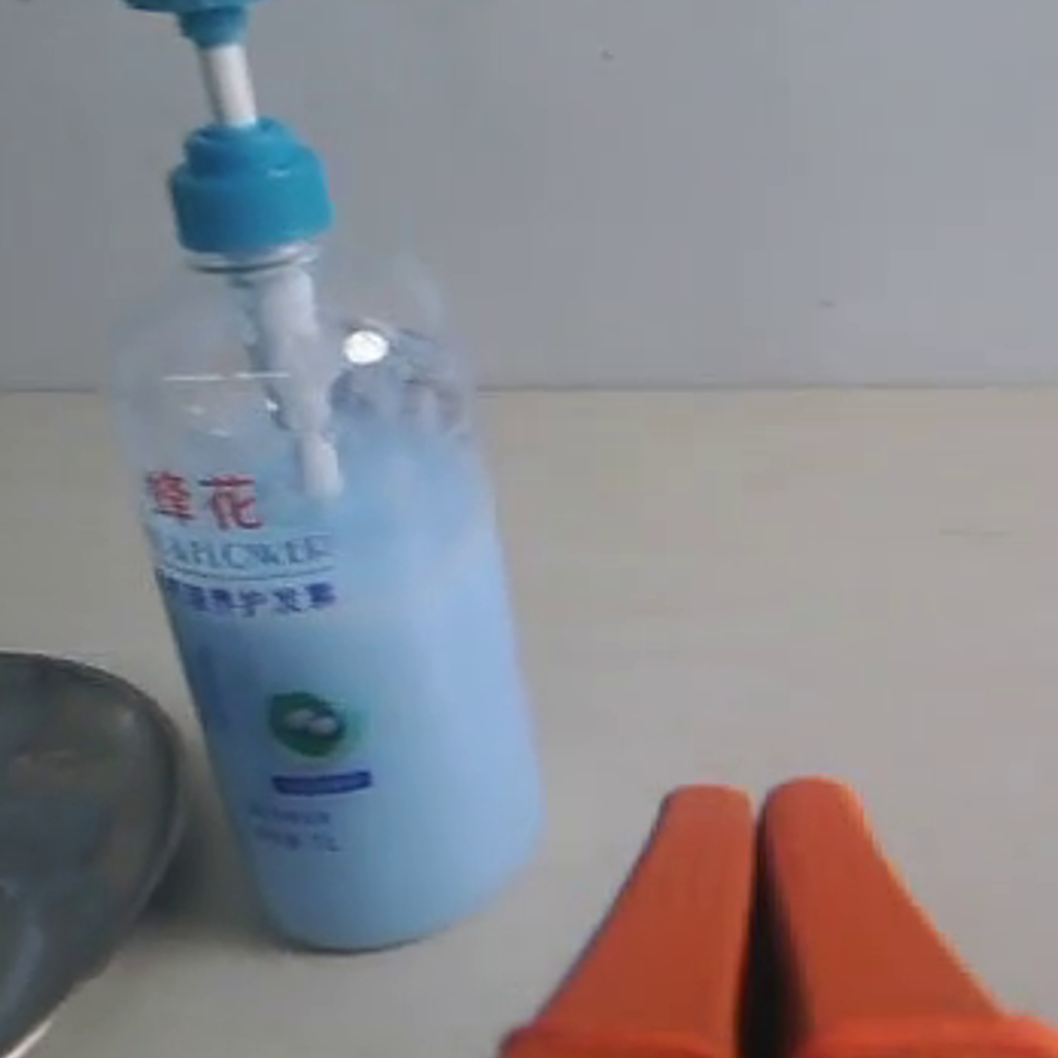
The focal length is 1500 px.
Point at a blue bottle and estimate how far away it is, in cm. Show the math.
Location: (329, 697)
Opposite edges: (137, 471), (474, 388)
Span in the image = √((474 − 137)² + (471 − 388)²) = 347 px
Physical span ≈ 8.2 cm
Distance from the camera = focal length × physical span ÷ span in the image = 1500 × 8.2 ÷ 347 = 35.4 cm
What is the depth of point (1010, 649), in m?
0.512
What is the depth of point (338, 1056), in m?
0.382
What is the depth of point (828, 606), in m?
0.547
